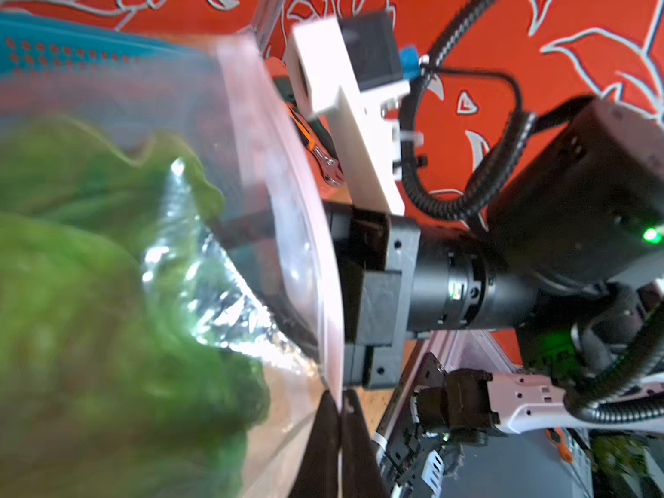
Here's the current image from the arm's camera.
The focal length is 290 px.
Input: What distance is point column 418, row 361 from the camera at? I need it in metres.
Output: Close to 0.545 m.
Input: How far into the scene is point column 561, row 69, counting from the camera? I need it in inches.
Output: It's 17.1 in away.
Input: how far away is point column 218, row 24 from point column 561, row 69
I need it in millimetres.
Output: About 634 mm apart.
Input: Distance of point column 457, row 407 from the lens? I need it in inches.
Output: About 16.5 in.
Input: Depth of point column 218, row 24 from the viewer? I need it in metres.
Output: Looks like 0.588 m.
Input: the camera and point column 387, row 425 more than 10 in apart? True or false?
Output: True
